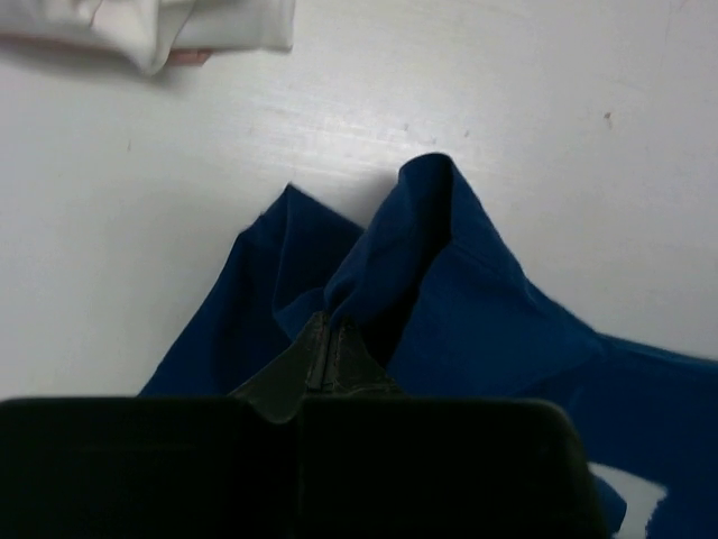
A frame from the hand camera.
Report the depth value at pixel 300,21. 10 inches
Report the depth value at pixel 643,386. 12 inches
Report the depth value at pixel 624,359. 11 inches
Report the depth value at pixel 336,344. 4 inches
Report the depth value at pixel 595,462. 12 inches
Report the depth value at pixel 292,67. 10 inches
